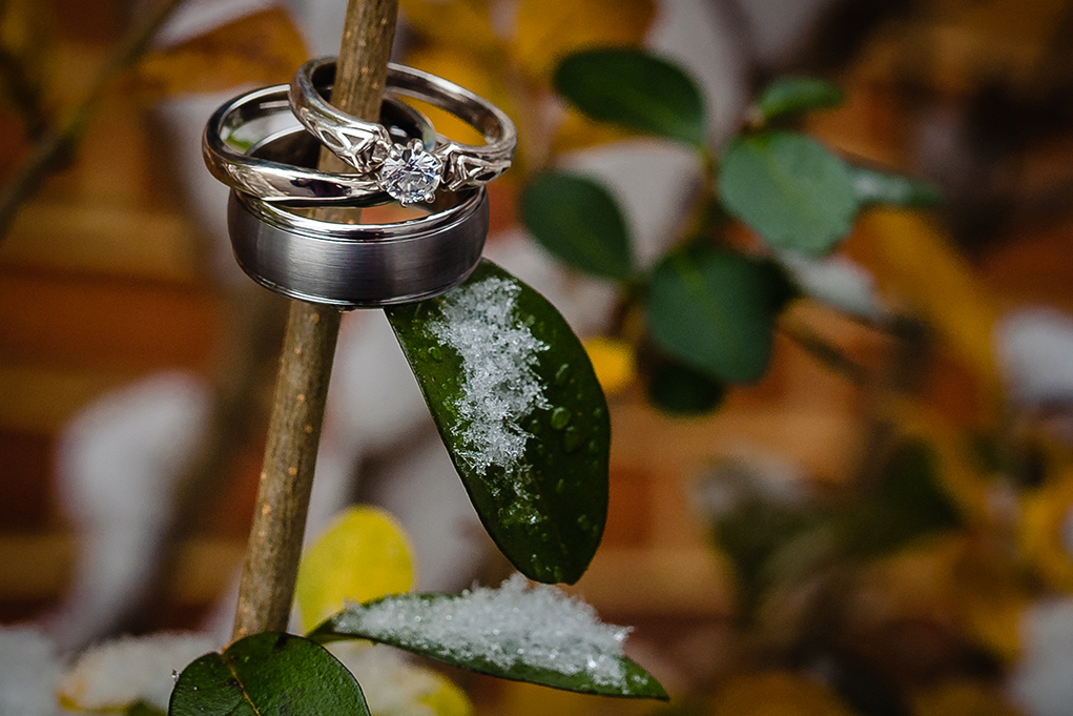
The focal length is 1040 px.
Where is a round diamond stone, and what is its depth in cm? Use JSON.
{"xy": [410, 172], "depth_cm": 8.7}
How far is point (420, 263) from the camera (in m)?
0.081
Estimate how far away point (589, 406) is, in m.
0.086
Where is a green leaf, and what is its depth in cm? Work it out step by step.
Position in the image: (500, 640)
Edge pixels: (336, 614), (658, 681)
Size in pixels = sqrt((658 - 336)^2 + (681 - 614)^2) = 329 px
Physical size: about 2.9 cm
Distance from the camera = focal length * physical size / size in pixels = 1040 * 2.9 / 329 = 9.2 cm
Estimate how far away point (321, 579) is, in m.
0.115
